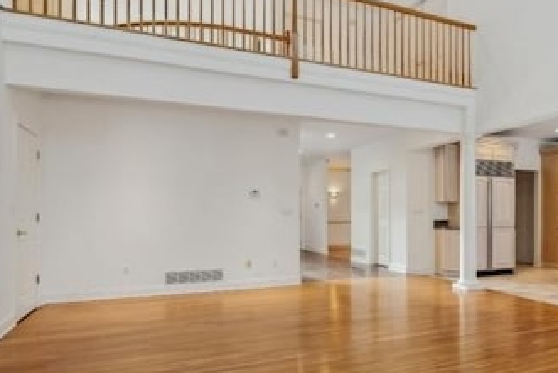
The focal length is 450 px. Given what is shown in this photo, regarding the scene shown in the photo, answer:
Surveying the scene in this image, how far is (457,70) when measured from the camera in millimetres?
6712

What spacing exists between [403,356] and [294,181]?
14.0 feet

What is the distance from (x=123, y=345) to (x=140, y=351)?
1.02 ft

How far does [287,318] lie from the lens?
4944mm

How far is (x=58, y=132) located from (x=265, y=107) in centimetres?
279

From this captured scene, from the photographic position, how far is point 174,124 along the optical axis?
686cm

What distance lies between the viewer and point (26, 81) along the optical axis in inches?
193

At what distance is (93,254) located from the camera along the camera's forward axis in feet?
21.3

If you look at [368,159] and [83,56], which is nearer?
[83,56]

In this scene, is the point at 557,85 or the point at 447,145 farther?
the point at 447,145

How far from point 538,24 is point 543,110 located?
117 cm

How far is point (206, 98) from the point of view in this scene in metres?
5.30

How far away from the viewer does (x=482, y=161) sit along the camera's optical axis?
24.5 ft

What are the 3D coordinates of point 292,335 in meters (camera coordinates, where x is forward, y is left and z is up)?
(4.24, -0.16, -1.41)

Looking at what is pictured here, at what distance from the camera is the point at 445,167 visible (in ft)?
26.0

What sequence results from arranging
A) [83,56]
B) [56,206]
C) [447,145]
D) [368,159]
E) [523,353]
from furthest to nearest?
[368,159] → [447,145] → [56,206] → [83,56] → [523,353]

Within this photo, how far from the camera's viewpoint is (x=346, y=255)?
11687 millimetres

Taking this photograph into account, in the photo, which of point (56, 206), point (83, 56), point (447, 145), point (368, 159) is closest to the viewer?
point (83, 56)

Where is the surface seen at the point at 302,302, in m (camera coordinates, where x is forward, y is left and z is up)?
(5.75, -0.35, -1.50)

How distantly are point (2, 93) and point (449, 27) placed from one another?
5.92 m

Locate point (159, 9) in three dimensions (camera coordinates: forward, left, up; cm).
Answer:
(956, 218, 341)

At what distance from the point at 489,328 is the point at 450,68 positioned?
13.8ft

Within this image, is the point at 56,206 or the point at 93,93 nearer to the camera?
the point at 93,93
